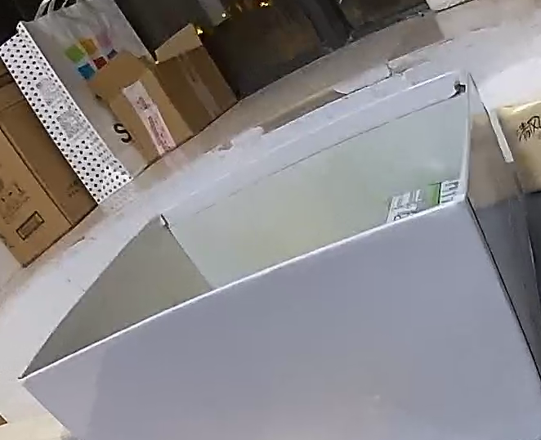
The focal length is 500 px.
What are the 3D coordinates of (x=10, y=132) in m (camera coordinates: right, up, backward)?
(-0.498, 0.192, -0.866)

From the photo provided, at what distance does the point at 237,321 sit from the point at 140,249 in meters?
0.25

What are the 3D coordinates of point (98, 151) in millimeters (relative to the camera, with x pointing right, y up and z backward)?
(-327, 142, -917)

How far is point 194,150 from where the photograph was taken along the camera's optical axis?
0.67 metres

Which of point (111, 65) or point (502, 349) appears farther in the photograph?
point (111, 65)

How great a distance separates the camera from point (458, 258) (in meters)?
0.15

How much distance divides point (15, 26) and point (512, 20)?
1256 millimetres

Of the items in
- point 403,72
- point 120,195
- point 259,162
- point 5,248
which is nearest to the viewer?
point 259,162

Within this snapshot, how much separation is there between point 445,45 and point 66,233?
2.554 feet

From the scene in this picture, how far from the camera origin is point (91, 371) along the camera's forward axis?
240 millimetres

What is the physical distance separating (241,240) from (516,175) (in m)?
0.23

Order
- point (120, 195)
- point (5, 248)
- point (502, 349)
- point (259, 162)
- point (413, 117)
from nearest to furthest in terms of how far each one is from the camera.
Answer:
point (502, 349) → point (413, 117) → point (259, 162) → point (120, 195) → point (5, 248)

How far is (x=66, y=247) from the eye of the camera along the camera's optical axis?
28.36 inches

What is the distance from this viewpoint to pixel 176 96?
0.90 m

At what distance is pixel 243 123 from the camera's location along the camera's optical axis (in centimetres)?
62.4

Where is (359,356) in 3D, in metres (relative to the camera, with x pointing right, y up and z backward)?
(0.033, -0.050, -0.180)

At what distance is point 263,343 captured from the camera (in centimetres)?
19.1

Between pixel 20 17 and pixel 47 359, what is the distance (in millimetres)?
1230

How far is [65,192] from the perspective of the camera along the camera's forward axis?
932 millimetres

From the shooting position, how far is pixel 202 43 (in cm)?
107.6

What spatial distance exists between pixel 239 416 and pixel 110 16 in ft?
3.44

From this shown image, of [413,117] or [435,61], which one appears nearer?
[413,117]
